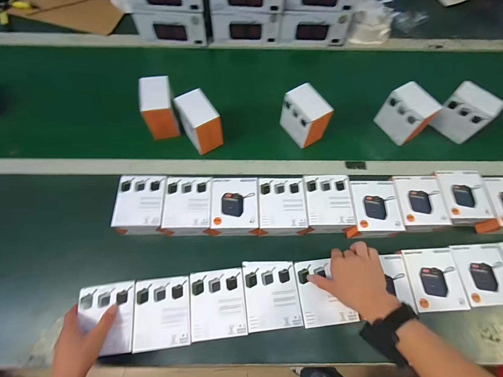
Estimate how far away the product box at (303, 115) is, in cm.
67.3
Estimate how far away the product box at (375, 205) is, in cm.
60.2
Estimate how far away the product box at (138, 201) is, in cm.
60.1
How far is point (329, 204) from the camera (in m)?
0.582
